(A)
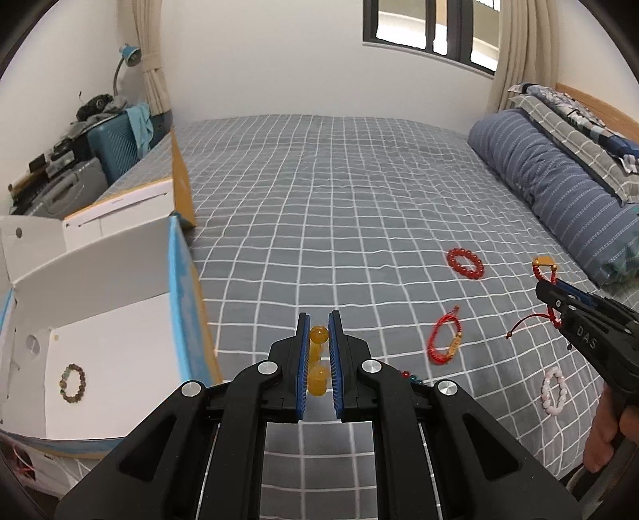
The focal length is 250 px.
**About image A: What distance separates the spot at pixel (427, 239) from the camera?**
17 inches.

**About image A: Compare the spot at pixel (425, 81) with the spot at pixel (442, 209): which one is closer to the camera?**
The spot at pixel (442, 209).

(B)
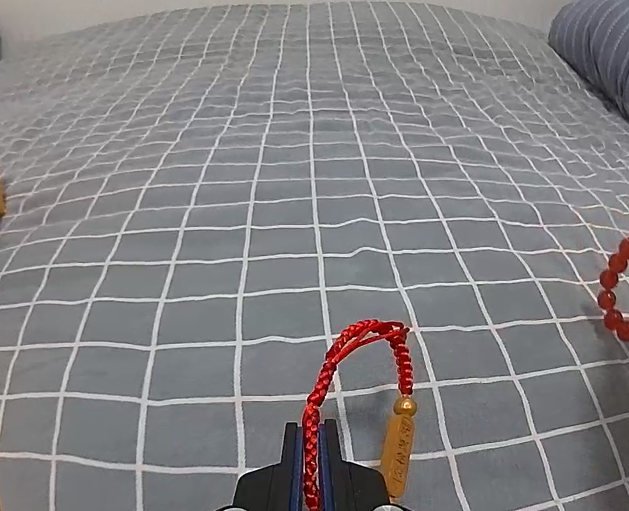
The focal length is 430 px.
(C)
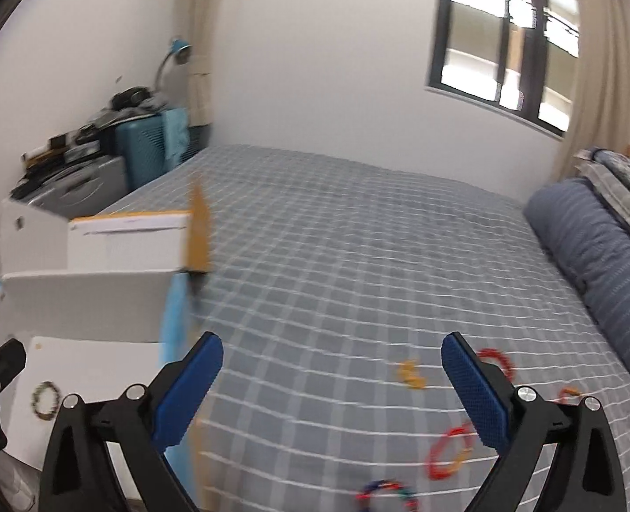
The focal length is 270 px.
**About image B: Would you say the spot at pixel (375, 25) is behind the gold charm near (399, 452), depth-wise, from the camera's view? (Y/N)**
Y.

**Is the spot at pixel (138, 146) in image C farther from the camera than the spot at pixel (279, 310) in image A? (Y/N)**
Y.

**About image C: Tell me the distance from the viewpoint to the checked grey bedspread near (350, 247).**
24 inches.

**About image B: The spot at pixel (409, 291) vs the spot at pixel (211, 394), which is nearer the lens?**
The spot at pixel (211, 394).

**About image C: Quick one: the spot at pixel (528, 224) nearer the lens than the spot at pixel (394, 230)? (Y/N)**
N.

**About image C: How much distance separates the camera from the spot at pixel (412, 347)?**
14 inches.

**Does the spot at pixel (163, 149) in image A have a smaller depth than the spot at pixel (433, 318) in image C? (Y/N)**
N.

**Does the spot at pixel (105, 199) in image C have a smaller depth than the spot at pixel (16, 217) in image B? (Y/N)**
N.

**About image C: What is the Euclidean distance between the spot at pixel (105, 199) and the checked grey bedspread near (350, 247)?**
33 inches.

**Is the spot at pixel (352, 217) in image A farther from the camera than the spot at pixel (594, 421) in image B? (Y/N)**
Y.

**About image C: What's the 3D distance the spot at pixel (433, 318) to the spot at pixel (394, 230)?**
13 inches.

